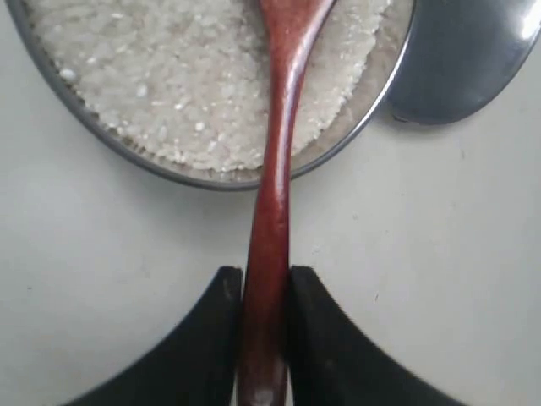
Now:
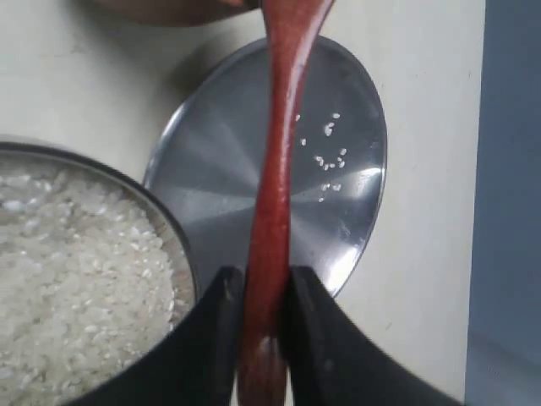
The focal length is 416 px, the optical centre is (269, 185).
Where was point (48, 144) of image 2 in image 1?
out of view
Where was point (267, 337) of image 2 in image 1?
moved
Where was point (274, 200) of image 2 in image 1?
moved
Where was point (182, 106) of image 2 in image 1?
out of view
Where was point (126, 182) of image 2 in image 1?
out of view
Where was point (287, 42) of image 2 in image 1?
moved
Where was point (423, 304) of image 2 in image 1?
out of view
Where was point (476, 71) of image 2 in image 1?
out of view
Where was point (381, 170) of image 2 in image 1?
out of view
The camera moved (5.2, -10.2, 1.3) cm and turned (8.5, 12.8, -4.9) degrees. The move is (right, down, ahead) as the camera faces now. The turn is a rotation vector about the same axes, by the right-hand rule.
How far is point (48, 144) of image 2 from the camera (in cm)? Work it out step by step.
In image 1: out of view, so can't triangulate
Depth by eye ≈ 16.7 cm
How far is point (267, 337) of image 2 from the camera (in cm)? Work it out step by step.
In image 1: it moved, so can't triangulate
Depth by eye ≈ 10.3 cm
